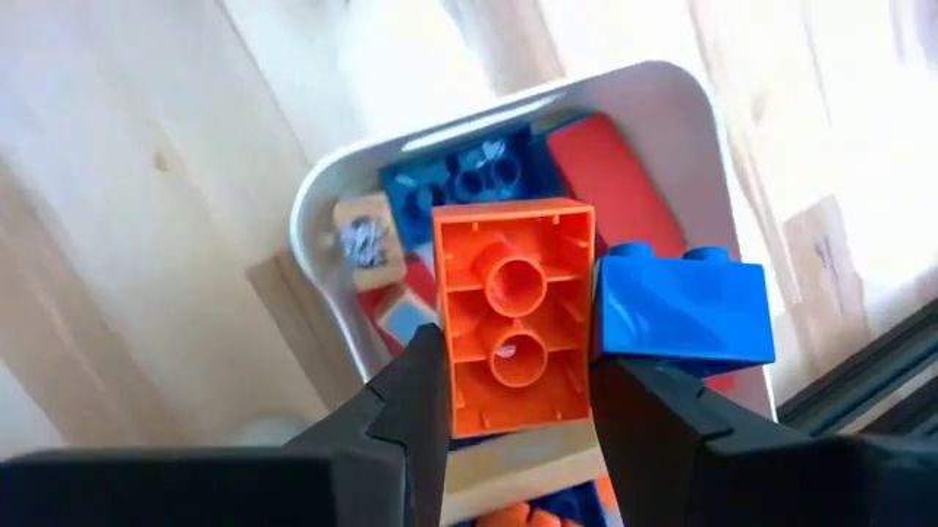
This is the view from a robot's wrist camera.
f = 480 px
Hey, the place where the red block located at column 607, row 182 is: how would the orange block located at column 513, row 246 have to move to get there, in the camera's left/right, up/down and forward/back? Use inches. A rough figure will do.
right 2, up 1, forward 3
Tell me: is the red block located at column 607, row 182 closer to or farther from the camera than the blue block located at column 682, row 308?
farther
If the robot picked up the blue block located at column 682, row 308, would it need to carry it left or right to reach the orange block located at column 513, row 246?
left
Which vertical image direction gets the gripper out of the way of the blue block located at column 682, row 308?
down
